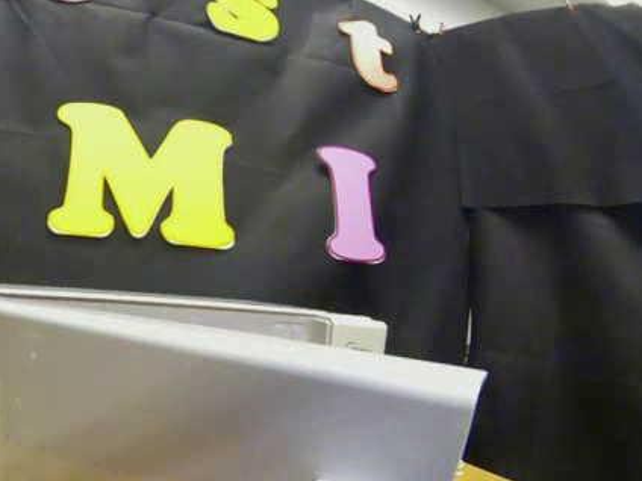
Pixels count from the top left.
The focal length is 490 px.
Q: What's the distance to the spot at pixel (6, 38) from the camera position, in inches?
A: 27.8 in
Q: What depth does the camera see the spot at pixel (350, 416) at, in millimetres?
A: 123 mm
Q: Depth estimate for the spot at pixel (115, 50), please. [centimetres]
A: 84.0 cm
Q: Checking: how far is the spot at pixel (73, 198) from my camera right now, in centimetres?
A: 72.4 cm
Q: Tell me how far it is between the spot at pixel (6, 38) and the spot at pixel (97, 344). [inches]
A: 34.2 in
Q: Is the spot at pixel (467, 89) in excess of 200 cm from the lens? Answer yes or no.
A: no
